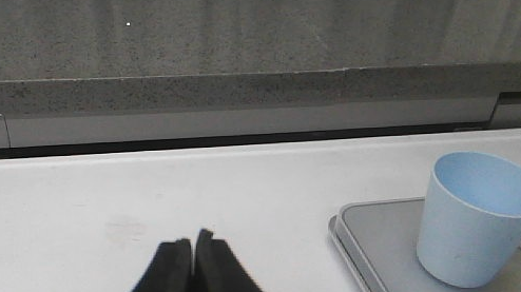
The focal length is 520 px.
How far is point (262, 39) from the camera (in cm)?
63.9
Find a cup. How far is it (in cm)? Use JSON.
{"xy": [476, 210], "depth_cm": 33.8}
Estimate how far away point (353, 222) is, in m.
0.456
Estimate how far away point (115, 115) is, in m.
0.581
